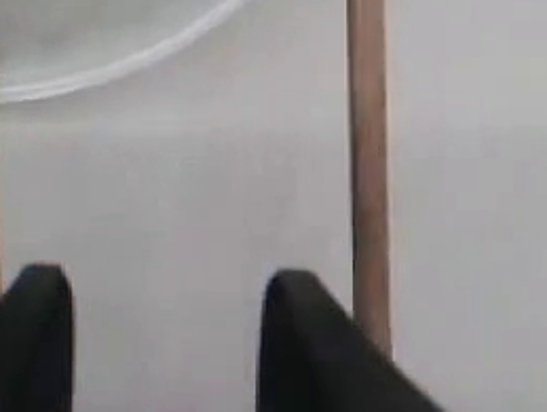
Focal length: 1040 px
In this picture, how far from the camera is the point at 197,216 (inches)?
about 9 inches
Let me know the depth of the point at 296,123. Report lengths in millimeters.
about 229 millimeters
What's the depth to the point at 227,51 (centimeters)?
about 22 centimeters
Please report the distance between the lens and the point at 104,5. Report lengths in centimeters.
about 17 centimeters
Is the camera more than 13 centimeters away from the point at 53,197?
yep
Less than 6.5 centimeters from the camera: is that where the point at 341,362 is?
nope
